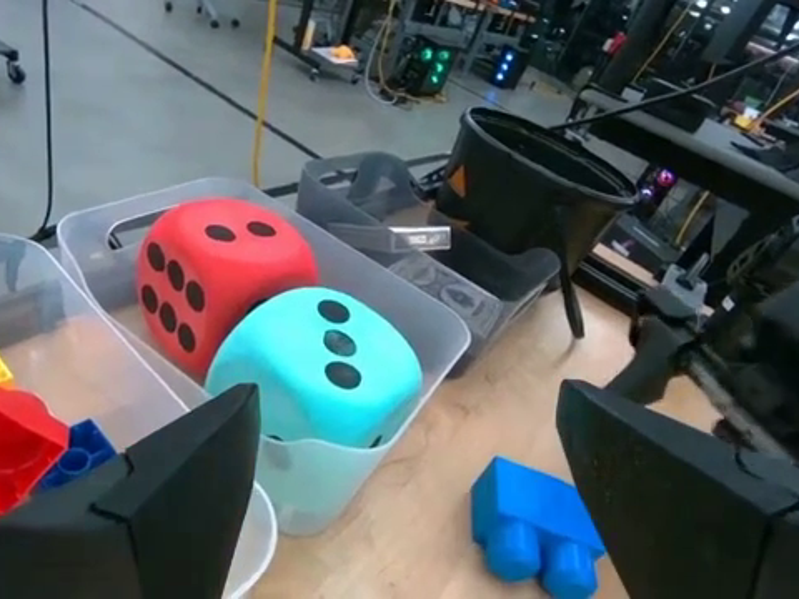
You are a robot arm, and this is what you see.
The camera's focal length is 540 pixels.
Input: fingertips to the red die at [218, 265], forward component along the tool axis only, in cm? Digits only.
Output: 16.9
Input: Project the fingertip-to-teal die at [317, 360] vector onto the approach axis: how long is it, in cm? Digits only.
Output: 12.1
Input: What direction, left or right, puts the gripper in line with the red die at [218, 265]?
Output: left
Input: In image terms, is the teal die at [317, 360] left of the end effector?
Output: Yes.
